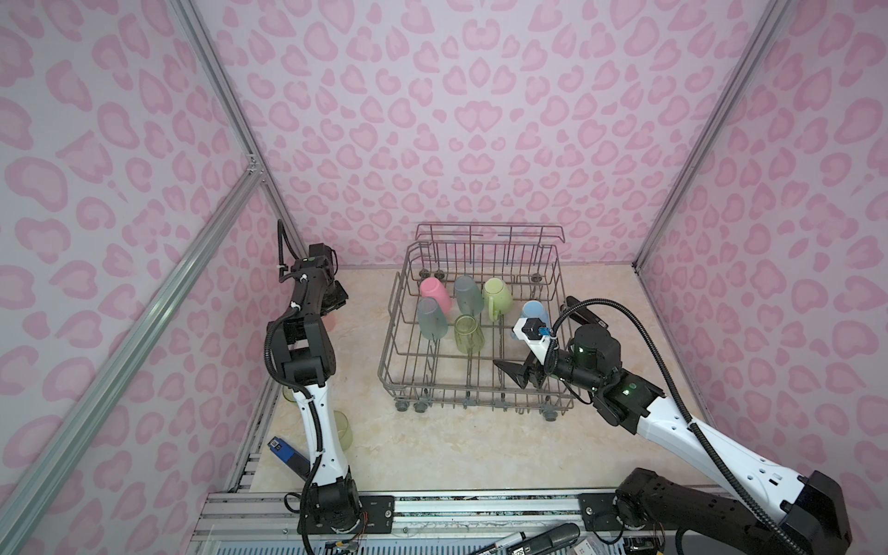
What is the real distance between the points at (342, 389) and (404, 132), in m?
0.71
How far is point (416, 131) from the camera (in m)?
0.91
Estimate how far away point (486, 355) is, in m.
0.99
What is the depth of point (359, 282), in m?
1.20
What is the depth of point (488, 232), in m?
1.16
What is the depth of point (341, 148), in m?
0.94
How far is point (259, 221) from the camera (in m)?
0.98
